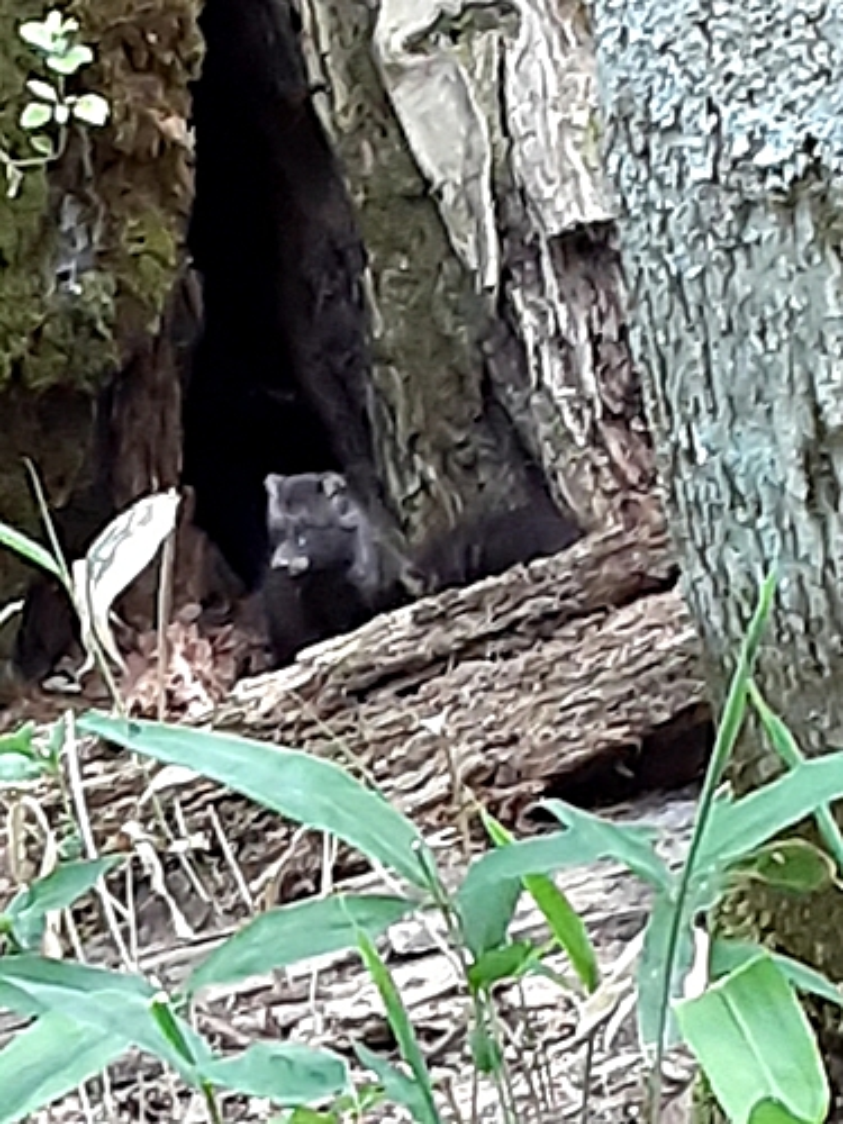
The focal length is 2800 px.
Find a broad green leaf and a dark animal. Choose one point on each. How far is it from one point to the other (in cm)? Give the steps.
Broad green leaf: at (279, 785), depth ≈ 114.1 cm
Dark animal: at (320, 563), depth ≈ 219.6 cm
Difference in the image plane ≈ 9.3 cm
Depth difference = 219.6 - 114.1 = 105.5 cm
Distance = √(difference in the image plane² + depth difference²) = √(9.3² + 105.5²) = 105.9 cm
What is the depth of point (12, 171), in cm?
192.1
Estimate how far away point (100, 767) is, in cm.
176.6
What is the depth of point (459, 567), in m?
2.066
